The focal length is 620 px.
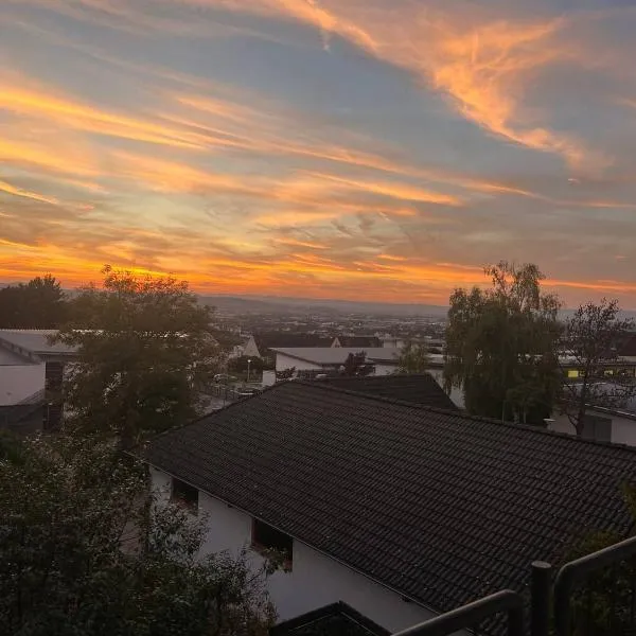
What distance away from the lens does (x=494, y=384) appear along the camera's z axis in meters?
29.7

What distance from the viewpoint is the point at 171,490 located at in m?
16.6

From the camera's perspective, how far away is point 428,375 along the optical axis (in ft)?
85.6

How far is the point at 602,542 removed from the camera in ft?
23.7

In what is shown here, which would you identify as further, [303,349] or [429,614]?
[303,349]

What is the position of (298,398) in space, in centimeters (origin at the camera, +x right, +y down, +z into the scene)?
(-59, 240, 1866)

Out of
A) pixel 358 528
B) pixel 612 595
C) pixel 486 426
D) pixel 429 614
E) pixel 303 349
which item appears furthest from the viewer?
pixel 303 349

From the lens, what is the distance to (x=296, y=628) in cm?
980

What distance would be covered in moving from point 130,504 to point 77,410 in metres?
17.9

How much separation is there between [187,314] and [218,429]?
988cm

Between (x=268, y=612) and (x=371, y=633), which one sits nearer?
(x=371, y=633)

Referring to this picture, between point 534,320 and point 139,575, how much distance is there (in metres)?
26.5

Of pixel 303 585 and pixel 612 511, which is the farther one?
pixel 303 585

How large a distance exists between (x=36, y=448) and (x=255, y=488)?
5184mm

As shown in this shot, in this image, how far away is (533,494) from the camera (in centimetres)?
1115

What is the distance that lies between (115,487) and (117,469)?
0.58 metres

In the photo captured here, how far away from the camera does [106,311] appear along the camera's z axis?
25500 mm

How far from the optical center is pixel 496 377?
29.7 m

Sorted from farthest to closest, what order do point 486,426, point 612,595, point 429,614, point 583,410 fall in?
1. point 583,410
2. point 486,426
3. point 429,614
4. point 612,595

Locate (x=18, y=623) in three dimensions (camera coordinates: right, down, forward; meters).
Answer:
(-2.94, 3.01, 6.13)

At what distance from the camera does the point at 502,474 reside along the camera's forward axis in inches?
473

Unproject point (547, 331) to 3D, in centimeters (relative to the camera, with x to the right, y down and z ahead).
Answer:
(1122, 65, 3048)

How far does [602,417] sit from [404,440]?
55.5 feet
